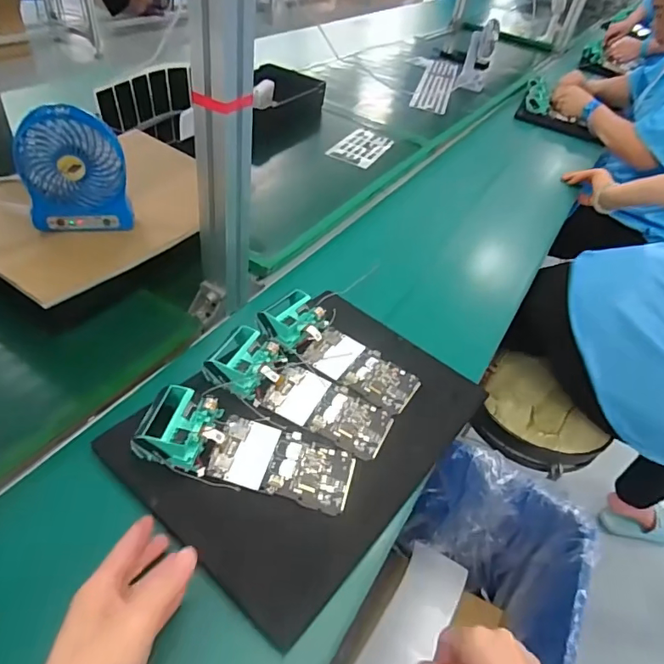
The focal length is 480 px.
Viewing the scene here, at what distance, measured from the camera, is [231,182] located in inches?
19.00

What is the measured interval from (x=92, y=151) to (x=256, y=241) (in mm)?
248

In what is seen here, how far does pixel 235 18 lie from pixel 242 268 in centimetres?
26.1

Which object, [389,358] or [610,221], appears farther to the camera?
[610,221]

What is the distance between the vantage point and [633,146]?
117.6cm

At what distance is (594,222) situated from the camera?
1.331 metres

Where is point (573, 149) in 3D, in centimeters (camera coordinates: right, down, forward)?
(59.6, -44.9, 119.4)

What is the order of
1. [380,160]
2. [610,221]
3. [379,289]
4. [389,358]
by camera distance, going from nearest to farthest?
[389,358] < [379,289] < [380,160] < [610,221]

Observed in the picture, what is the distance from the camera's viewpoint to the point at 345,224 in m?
0.778

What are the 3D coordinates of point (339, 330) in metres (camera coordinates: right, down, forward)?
(0.009, -0.002, 0.604)

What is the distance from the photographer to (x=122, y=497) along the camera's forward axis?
0.429m

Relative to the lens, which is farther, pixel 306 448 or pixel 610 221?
pixel 610 221

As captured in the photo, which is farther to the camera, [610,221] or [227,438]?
[610,221]

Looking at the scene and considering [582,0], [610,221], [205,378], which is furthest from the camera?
[582,0]

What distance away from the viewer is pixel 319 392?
0.523m

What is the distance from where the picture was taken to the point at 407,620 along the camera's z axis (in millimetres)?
717

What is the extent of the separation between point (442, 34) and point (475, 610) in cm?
190.9

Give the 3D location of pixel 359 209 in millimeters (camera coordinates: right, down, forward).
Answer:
(46, -206, 812)

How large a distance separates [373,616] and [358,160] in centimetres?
79.1

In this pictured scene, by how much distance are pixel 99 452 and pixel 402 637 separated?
20.44 inches

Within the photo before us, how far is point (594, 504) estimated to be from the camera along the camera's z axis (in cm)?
128.6

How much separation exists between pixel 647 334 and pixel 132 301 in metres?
0.731

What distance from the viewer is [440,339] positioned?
628mm
